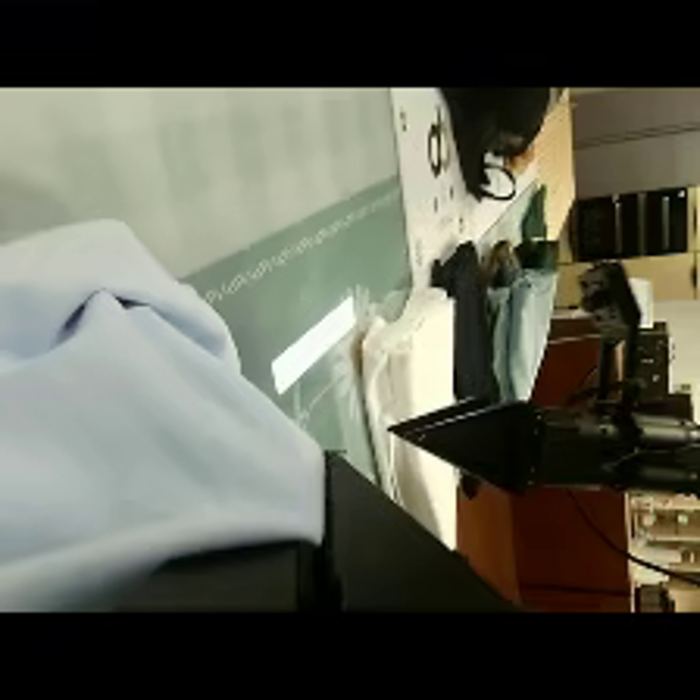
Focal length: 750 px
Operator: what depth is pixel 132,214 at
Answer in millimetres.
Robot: Around 368 millimeters.
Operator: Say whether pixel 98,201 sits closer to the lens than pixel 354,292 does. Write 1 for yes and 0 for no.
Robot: 1
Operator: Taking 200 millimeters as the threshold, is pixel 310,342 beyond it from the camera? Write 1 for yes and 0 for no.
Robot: 1
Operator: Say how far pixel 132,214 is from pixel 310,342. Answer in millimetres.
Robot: Around 216 millimeters.
